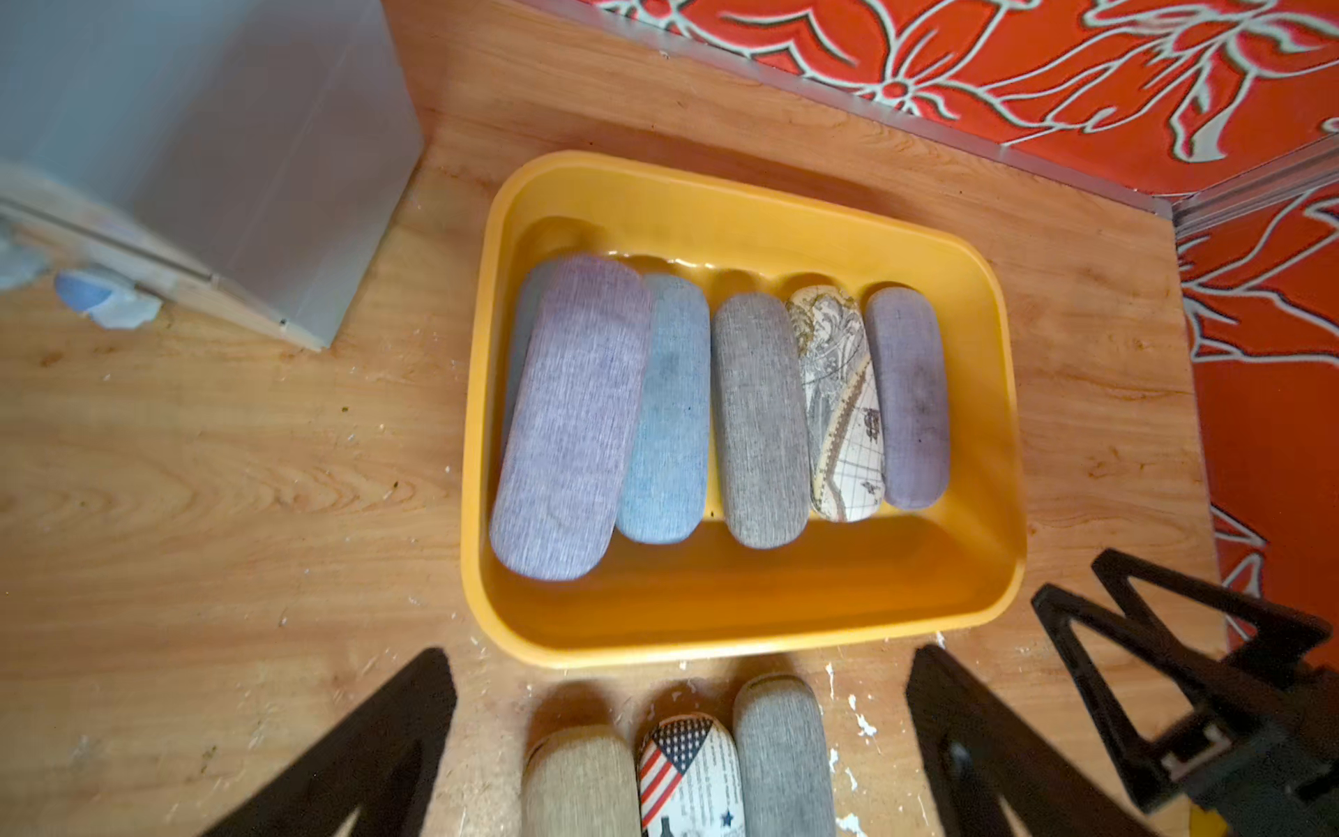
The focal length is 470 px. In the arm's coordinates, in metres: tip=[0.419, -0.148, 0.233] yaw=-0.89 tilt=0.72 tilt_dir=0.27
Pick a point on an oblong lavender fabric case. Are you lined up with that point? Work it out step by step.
Oblong lavender fabric case: at (579, 399)
Where the gripper would land, going straight down: (574, 569)
Offset right in the picture ≈ -0.002 m
Offset up in the picture ≈ 0.080 m
Picture right, in the arm's axes = (cos(yaw), sin(yaw)) = (cos(-0.89), sin(-0.89)) = (0.629, -0.777)
Picture up, in the arm's axes = (-sin(yaw), cos(yaw)) = (0.777, 0.629)
Move = offset right × picture right + offset up × picture up = -0.002 × (0.629, -0.777) + 0.080 × (0.777, 0.629) = (0.061, 0.052) m
Target = tip + move = (0.419, -0.148) + (0.061, 0.052) = (0.480, -0.096) m
Length of the move = √(0.061² + 0.052²) = 0.080 m
Lined up (within 0.02 m)? 0.080 ≥ 0.02, so no
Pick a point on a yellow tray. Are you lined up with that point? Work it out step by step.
Yellow tray: at (899, 573)
Where the gripper would land, going straight down: (574, 569)
Offset right in the picture ≈ 0.244 m
Offset up in the picture ≈ -0.018 m
Picture right, in the arm's axes = (cos(yaw), sin(yaw)) = (cos(-0.89), sin(-0.89)) = (0.629, -0.777)
Picture up, in the arm's axes = (-sin(yaw), cos(yaw)) = (0.777, 0.629)
Move = offset right × picture right + offset up × picture up = 0.244 × (0.629, -0.777) + (-0.018) × (0.777, 0.629) = (0.139, -0.201) m
Target = tip + move = (0.419, -0.148) + (0.139, -0.201) = (0.558, -0.349) m
Length of the move = √(0.139² + (-0.201)²) = 0.244 m
Lined up (within 0.02 m)? 0.244 ≥ 0.02, so no
